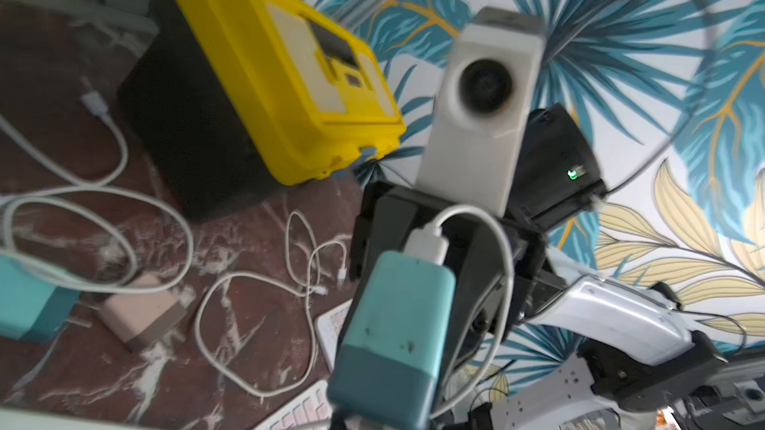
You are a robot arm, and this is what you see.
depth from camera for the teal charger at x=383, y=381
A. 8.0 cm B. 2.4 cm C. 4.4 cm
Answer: A.
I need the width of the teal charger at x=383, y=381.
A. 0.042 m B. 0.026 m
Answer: B.
